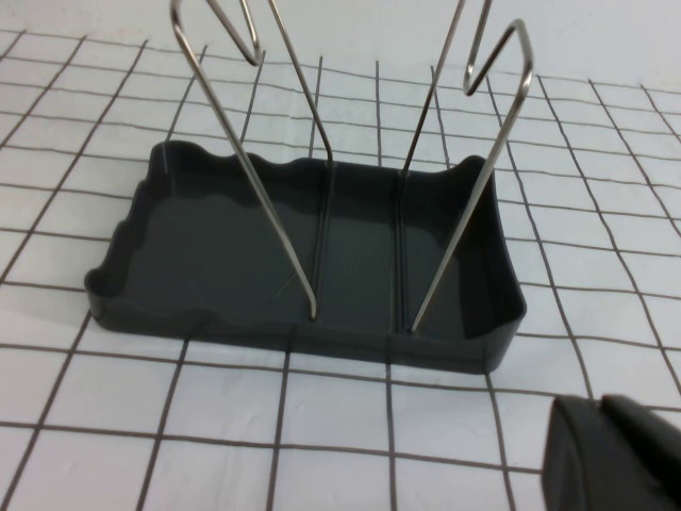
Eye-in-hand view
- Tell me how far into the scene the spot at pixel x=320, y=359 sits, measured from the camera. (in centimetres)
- Roughly 30.9 cm from the viewpoint.
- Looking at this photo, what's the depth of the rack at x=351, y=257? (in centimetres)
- The camera is 37.0 cm from the rack at x=351, y=257.
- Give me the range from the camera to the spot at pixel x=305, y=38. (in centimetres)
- About 55.4 cm.
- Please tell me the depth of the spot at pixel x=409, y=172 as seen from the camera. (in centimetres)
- I'd say 41.3 cm.
